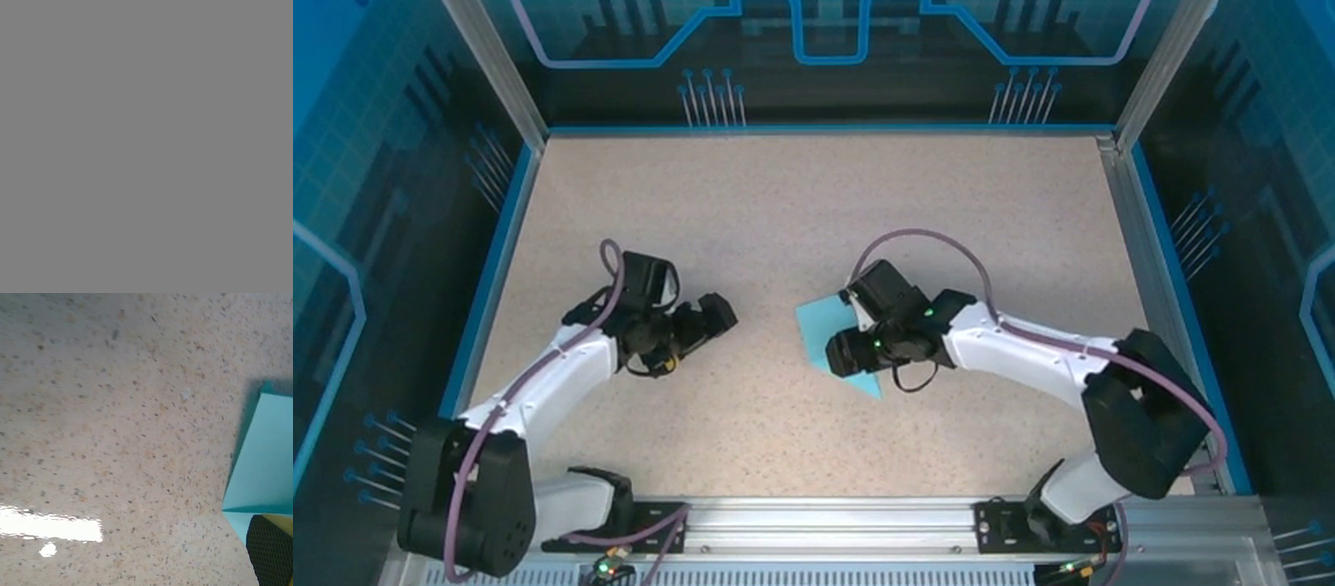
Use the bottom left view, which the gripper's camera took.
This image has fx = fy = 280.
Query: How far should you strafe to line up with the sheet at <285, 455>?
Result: Maybe 14.7 centimeters to the right.
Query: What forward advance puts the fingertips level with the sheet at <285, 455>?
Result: 13.4 centimeters more.
